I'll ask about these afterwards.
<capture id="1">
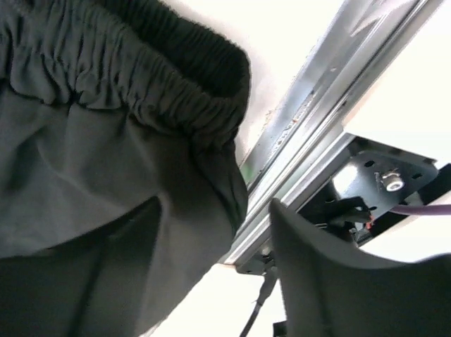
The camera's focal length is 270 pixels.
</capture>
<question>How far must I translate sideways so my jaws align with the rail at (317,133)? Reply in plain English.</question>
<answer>Approximately 2.5 inches right.</answer>
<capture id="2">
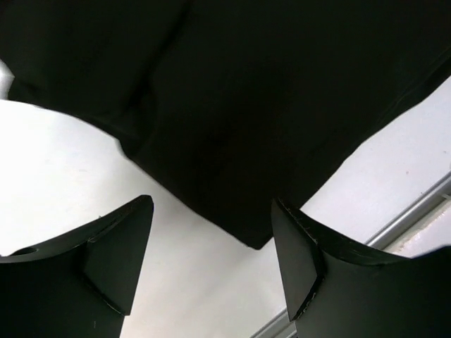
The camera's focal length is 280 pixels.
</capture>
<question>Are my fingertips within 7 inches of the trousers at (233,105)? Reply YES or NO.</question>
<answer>YES</answer>
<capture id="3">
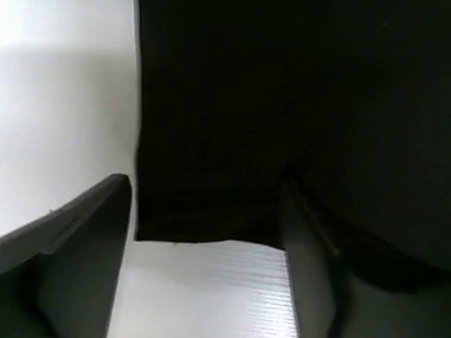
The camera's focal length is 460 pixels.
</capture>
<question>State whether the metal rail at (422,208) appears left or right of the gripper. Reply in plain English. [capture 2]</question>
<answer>It's right for the metal rail at (422,208).</answer>
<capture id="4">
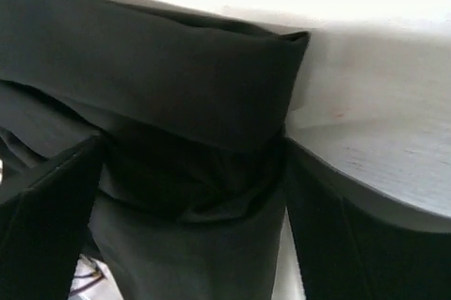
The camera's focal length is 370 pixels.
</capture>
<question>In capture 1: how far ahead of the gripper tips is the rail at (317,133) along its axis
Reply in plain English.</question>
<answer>Around 1.9 inches to go.</answer>
